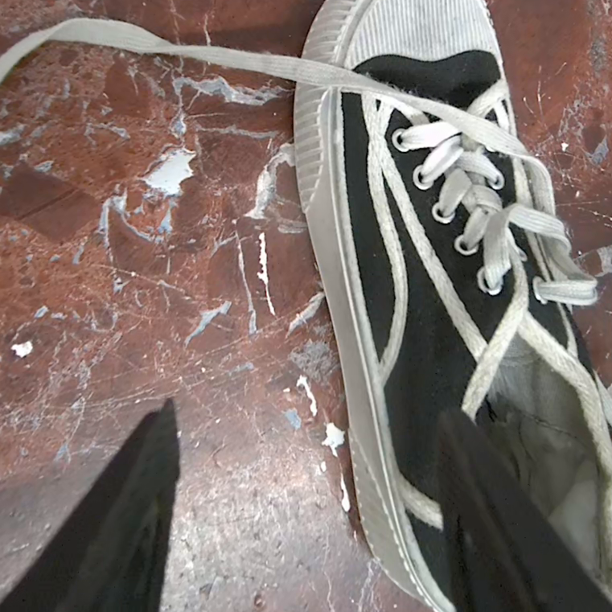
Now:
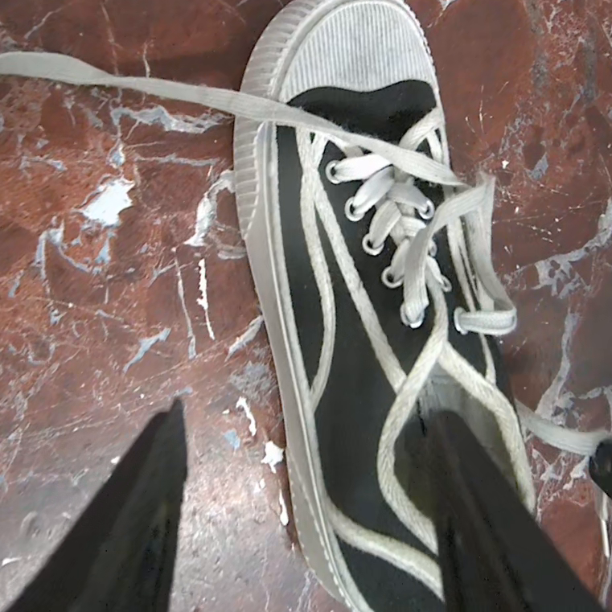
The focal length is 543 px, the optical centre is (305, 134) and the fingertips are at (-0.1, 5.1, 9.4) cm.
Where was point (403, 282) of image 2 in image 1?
[481, 247]
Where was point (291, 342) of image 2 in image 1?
[358, 314]
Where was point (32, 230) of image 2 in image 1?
[96, 197]
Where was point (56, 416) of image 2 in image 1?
[119, 386]
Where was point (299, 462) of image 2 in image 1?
[365, 442]
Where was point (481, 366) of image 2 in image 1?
[562, 338]
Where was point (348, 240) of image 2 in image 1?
[418, 208]
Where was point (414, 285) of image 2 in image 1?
[495, 247]
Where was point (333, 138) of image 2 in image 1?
[399, 105]
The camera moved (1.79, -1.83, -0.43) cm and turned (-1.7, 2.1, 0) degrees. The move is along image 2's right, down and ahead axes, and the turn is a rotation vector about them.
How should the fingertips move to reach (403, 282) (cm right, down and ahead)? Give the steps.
In image 1: (481, 247)
Lens distortion: small
Corrected for the turn = (481, 247) rotated by (1.7, -2.1, 0) degrees = (458, 229)
Parallax in x = 458 - 403 = 55 px
Pixels from centre = 458 - 305 = 153 px
Depth = (focal length × move right - pixels from centre × move ahead) / parallax = (543 × 1.79 - 153 × (-0.43)) / 55 = (971.97 - (-65.79)) / 55 = 1037.76 / 55 = 18.9 cm
Right of the camera ≈ 3.4 cm
Down from the camera ≈ 4.8 cm
From the fingertips = (right, down, depth) - fingertips = (3.4, 4.8, 18.9) - (-0.1, 5.1, 9.4) = (3.5, -0.3, 9.5) cm
Would the fingertips close on that exact spot? no
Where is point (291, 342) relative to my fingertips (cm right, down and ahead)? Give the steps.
In image 1: (358, 314)
Lens distortion: small
Corrected for the turn = (358, 314) rotated by (1.7, -2.1, 0) degrees = (338, 296)
Parallax in x = 338 - 291 = 47 px
Pixels from centre = 338 - 305 = 33 px
Depth = (focal length × move right - pixels from centre × move ahead) / parallax = (543 × 1.79 - 33 × (-0.43)) / 47 = (971.97 - (-14.19)) / 47 = 986.16 / 47 = 21.0 cm
Right of the camera ≈ -0.5 cm
Down from the camera ≈ 7.6 cm
From the fingertips = (right, down, depth) - fingertips = (-0.5, 7.6, 21.0) - (-0.1, 5.1, 9.4) = (-0.4, 2.5, 11.6) cm
Would the fingertips close on that exact spot? no
